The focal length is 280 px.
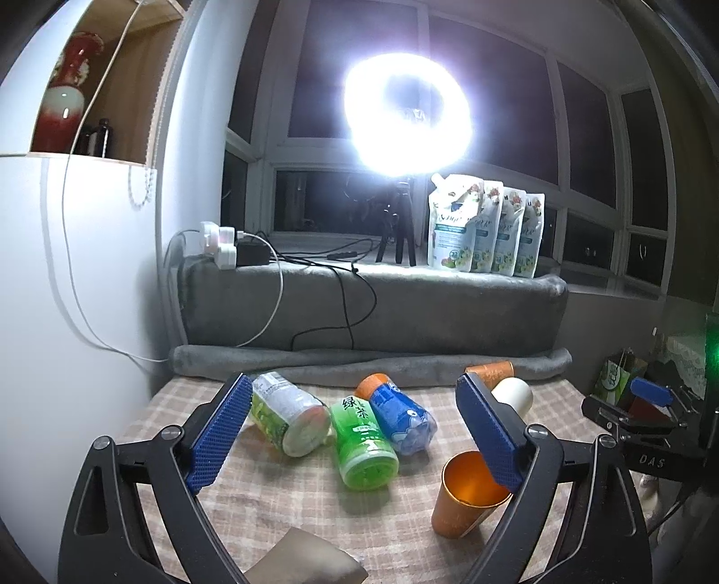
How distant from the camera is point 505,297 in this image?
486 millimetres

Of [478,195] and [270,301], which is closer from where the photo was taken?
[270,301]

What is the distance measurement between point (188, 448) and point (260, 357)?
1.345ft

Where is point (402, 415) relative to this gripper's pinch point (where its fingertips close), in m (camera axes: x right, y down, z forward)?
(0.059, 0.108, 0.185)

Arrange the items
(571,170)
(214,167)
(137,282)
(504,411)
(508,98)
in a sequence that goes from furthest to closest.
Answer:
(571,170)
(508,98)
(214,167)
(137,282)
(504,411)

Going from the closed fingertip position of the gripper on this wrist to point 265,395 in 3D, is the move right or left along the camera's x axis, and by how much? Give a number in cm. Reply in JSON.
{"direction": "left", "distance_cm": 10.8}

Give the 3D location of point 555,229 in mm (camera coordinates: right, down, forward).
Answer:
(1138, -392, 1229)

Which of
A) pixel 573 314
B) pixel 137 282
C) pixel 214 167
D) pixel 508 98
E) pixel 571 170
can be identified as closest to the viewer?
pixel 137 282

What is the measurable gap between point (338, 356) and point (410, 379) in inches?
5.22

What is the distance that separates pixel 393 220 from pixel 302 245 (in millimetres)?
737

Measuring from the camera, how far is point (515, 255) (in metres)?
0.583

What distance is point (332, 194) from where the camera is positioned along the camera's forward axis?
1.175 meters

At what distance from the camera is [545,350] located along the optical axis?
530mm

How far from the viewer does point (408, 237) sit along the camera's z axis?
547mm

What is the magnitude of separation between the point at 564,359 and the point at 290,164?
119.2 cm

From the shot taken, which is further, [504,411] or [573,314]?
[573,314]

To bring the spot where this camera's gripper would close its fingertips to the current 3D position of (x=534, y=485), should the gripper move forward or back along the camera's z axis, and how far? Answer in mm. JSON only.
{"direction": "back", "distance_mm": 84}

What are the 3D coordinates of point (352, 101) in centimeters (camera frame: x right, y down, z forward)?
(-0.3, -38.6, 44.0)

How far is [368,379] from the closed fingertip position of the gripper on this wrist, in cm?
27.4

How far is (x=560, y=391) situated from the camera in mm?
426

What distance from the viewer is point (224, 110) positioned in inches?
23.15

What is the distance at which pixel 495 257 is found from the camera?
59.9cm

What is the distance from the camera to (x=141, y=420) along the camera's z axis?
0.297 meters

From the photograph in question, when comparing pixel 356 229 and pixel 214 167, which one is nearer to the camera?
pixel 214 167

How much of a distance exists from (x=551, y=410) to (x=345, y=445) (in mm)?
383

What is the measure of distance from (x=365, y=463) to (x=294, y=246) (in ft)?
3.422

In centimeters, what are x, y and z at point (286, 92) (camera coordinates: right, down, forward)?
(-30.4, -92.0, 95.5)
